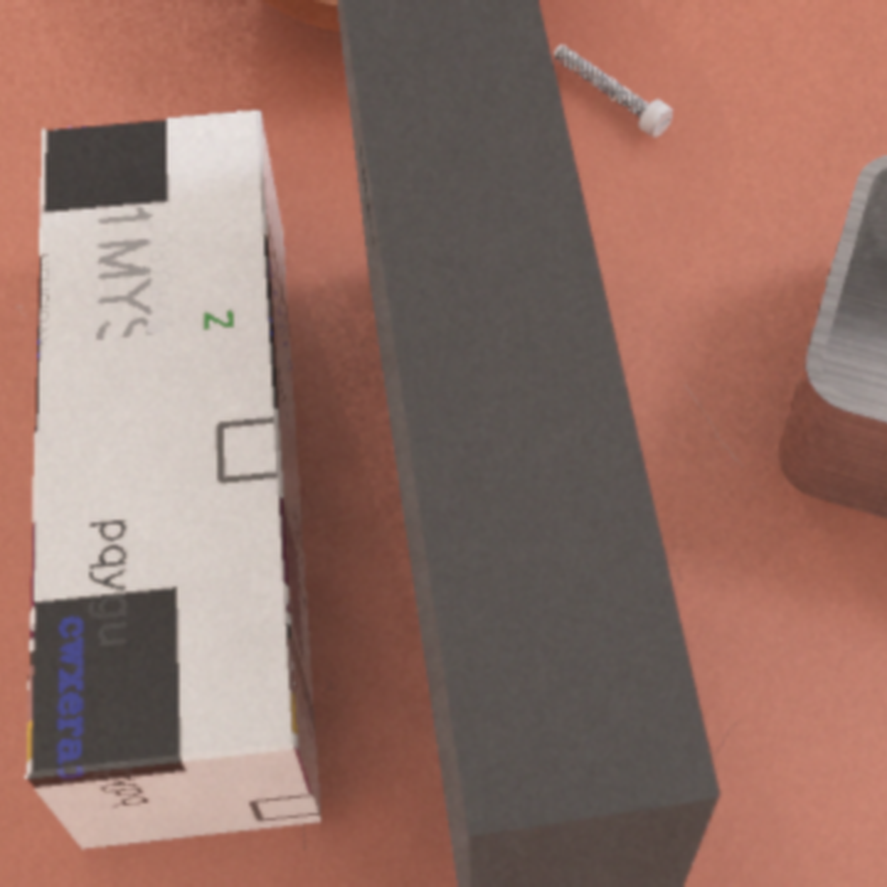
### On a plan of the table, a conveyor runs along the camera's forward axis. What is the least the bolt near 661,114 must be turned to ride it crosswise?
Roughly 44 degrees

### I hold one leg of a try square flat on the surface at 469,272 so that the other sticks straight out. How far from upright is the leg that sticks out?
Roughly 0 degrees

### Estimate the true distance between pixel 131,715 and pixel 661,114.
Roughly 18.5 cm

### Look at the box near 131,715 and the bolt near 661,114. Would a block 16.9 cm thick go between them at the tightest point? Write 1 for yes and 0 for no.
0

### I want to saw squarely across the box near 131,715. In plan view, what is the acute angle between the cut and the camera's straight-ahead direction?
Roughly 84 degrees

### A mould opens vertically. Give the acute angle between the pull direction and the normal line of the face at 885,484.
Roughly 90 degrees

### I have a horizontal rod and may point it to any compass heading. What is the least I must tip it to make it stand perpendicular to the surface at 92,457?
Roughly 90 degrees

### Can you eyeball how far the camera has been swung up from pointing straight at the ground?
Roughly 29 degrees

